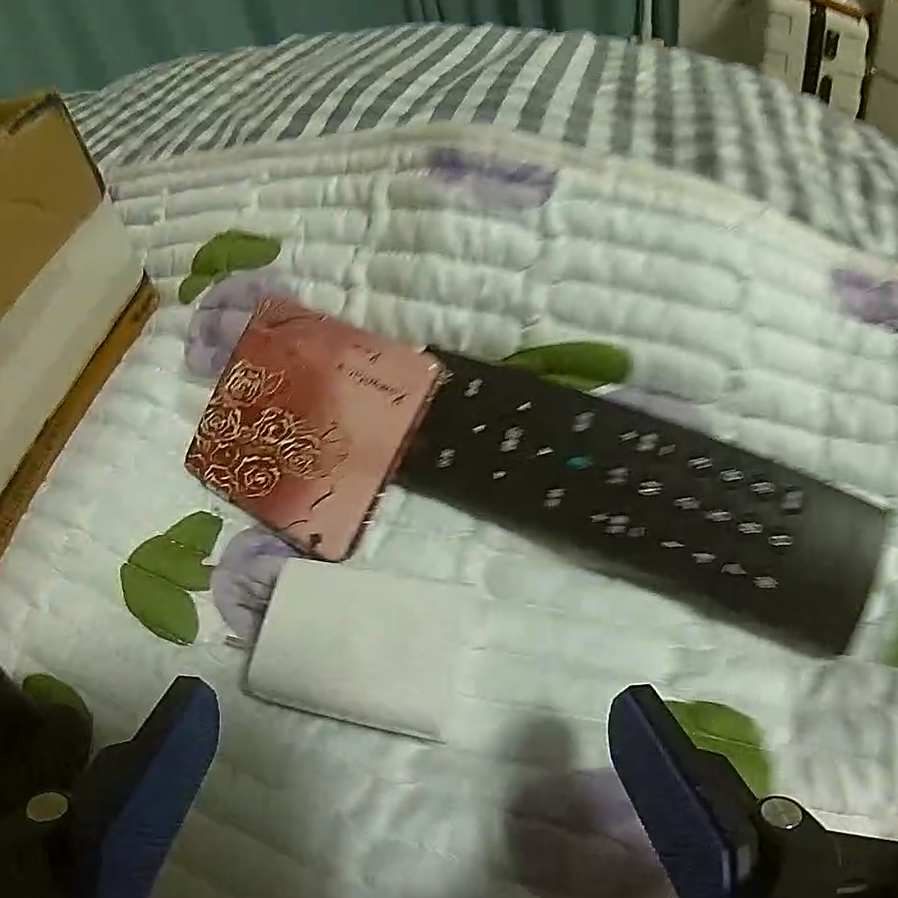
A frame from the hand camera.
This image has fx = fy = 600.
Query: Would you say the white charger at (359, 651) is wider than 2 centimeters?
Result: Yes
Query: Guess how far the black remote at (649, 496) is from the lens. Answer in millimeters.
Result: 147 millimeters
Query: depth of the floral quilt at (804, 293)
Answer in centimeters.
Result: 15.0 centimeters
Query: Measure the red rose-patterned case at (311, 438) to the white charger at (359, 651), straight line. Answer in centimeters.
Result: 6.6 centimeters
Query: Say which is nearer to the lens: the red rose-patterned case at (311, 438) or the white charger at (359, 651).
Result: The white charger
